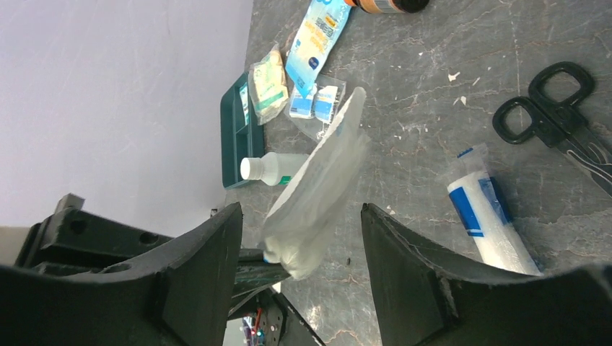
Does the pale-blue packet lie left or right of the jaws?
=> right
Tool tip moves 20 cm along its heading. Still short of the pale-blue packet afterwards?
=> yes
